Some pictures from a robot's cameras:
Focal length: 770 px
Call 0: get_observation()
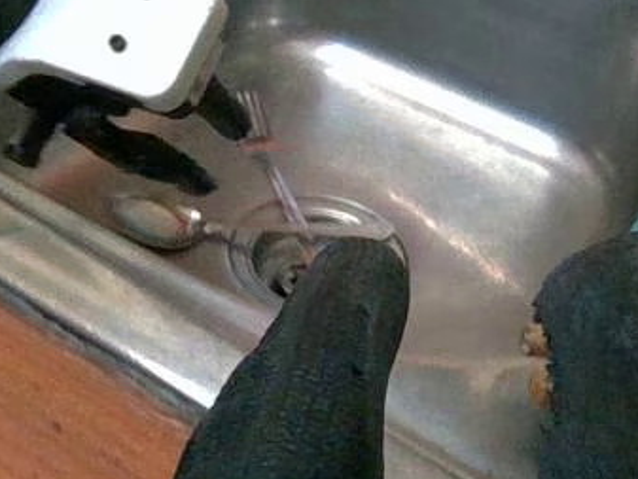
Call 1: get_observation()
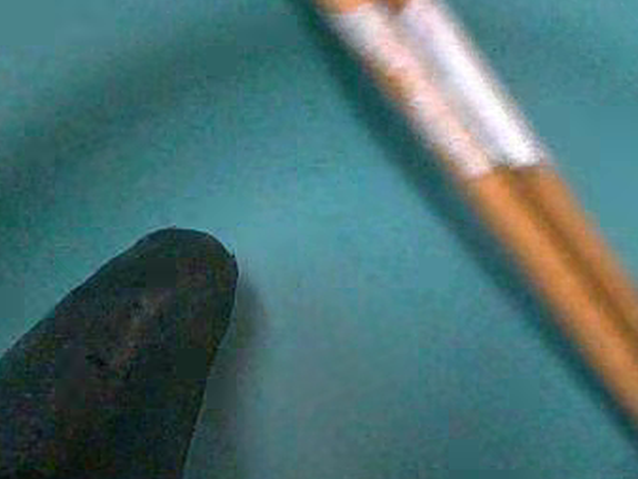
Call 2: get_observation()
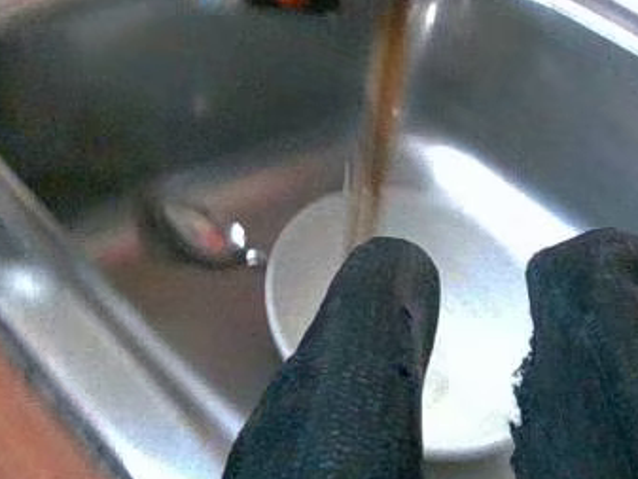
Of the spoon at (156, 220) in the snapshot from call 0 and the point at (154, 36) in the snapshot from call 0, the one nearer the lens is the point at (154, 36) in the snapshot from call 0.
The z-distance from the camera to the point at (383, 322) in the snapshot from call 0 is 3.5 inches.
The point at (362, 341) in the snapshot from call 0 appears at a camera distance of 3.1 inches.
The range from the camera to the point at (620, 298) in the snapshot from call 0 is 3.2 inches.
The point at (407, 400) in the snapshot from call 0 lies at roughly 7.0 inches from the camera.
